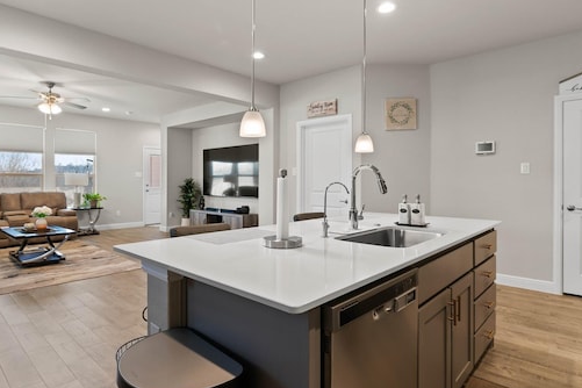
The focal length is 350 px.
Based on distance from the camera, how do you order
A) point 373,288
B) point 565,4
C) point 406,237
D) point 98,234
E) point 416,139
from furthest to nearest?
point 98,234 > point 416,139 > point 565,4 > point 406,237 > point 373,288

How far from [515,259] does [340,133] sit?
8.15 feet

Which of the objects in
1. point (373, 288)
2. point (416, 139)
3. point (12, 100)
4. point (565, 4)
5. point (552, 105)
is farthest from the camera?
point (12, 100)

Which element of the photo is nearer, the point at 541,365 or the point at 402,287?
the point at 402,287

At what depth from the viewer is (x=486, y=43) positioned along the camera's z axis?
384 centimetres

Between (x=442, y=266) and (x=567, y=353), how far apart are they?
5.41 feet

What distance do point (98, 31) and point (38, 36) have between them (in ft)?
1.79

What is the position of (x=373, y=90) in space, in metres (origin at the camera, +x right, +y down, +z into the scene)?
(1.05, -1.34, 4.48)

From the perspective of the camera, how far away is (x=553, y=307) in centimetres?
344

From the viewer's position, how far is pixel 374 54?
13.4ft

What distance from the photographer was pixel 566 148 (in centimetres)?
370

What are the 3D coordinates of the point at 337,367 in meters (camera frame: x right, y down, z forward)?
(0.14, 0.53, 1.09)

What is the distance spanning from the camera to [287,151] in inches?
210

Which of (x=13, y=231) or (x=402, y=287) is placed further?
(x=13, y=231)

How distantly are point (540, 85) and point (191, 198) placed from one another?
6529 mm

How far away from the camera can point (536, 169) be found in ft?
12.7

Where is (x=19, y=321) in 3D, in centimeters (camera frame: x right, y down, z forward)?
(-230, 107, 283)

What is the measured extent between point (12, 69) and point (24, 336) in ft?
11.8

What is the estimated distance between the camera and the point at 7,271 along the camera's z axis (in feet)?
14.1

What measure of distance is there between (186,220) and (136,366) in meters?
6.86

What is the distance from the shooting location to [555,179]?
3.76 meters

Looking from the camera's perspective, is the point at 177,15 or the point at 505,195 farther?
the point at 505,195

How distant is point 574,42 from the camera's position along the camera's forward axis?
3.63m
